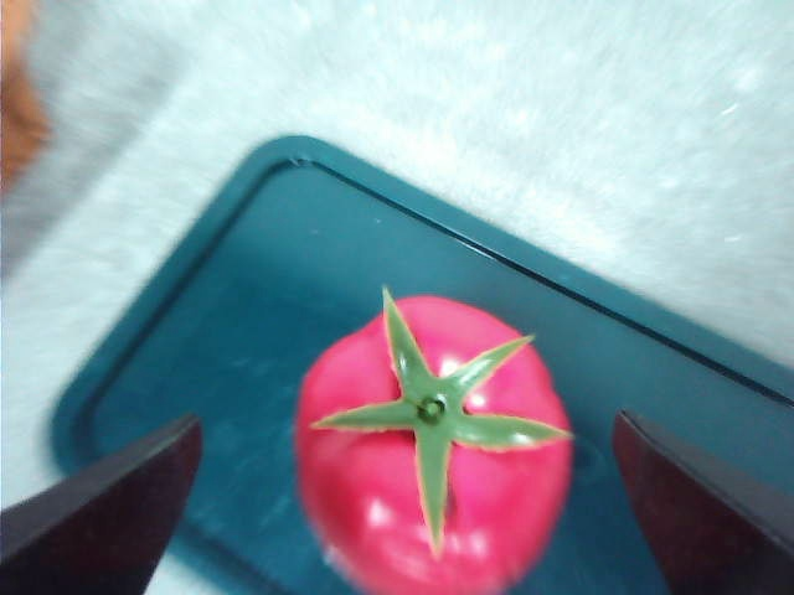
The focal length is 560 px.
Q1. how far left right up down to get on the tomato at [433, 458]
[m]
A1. I'd say 0.005 metres to the right and 0.009 metres down.

